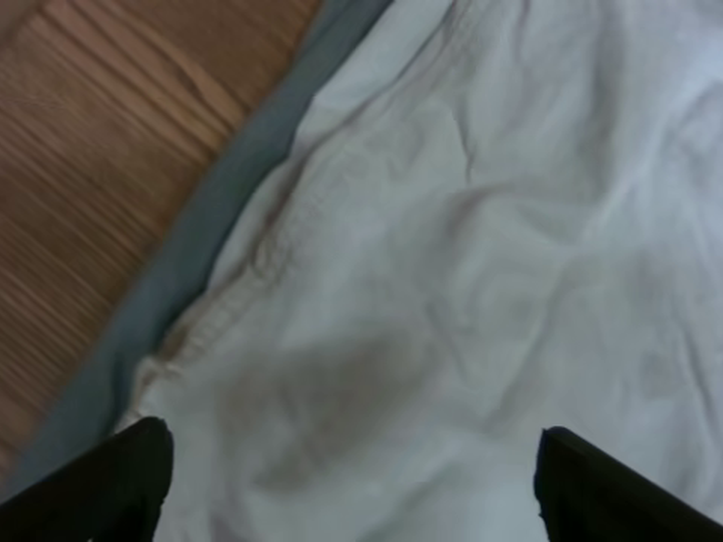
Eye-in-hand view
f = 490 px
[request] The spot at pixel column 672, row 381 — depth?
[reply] roughly 19.6 centimeters
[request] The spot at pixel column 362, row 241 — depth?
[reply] roughly 18.9 centimeters
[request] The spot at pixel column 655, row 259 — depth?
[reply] roughly 20.1 centimeters
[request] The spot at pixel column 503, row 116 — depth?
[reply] roughly 19.3 centimeters
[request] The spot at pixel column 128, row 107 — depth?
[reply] roughly 19.6 centimeters
